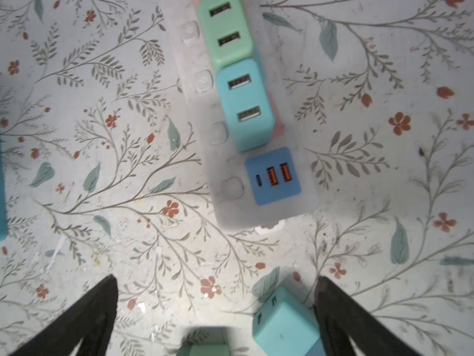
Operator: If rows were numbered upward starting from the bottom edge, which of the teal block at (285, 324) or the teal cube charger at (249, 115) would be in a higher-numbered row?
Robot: the teal cube charger
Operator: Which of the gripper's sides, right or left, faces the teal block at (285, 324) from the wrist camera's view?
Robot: right
